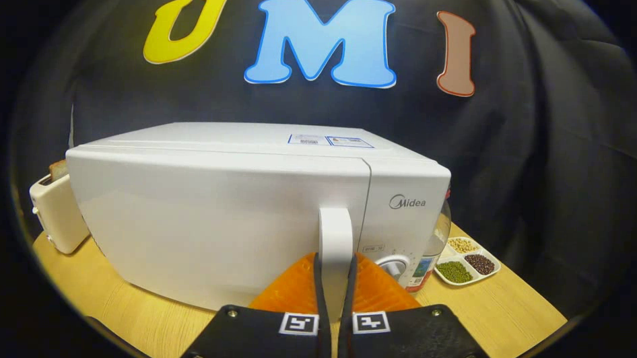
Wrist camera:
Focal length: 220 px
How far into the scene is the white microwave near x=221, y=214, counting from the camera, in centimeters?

The camera is 13.6 cm from the white microwave near x=221, y=214.

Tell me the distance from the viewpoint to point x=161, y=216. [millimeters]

Estimated at 135 mm.

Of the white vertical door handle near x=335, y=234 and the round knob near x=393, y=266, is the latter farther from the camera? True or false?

True.

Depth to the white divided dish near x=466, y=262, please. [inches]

11.9 in.

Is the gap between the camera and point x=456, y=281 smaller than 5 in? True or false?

False.

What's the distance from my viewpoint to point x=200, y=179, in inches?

About 5.0 in.

